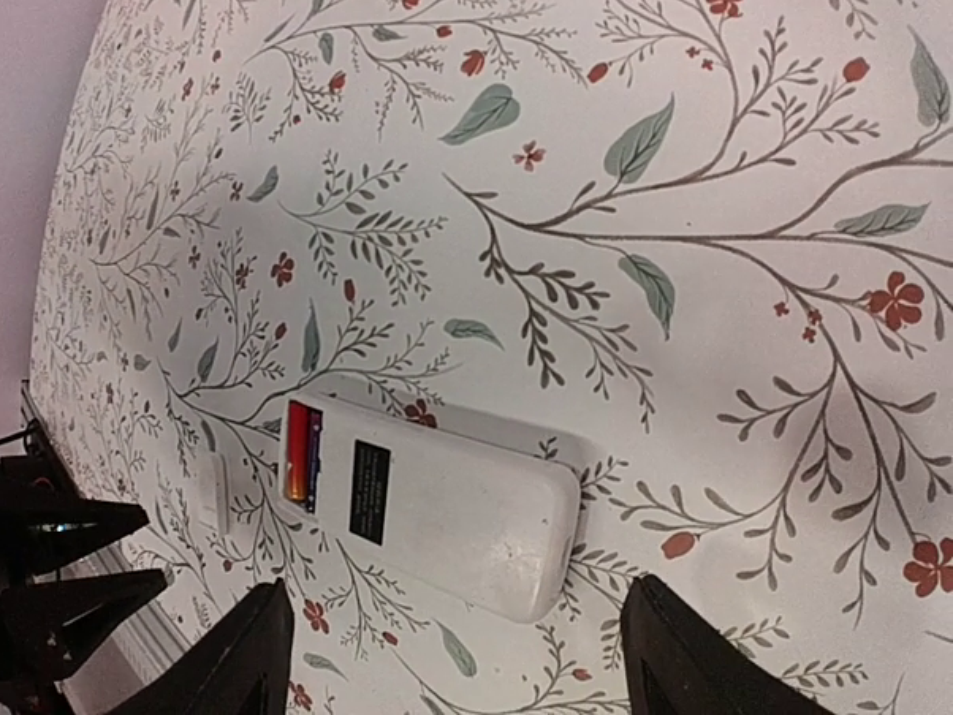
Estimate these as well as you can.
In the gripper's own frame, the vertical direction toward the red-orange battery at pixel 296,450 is down.
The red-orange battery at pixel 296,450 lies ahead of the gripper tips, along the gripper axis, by 4.5 inches.
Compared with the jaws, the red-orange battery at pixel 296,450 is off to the left.
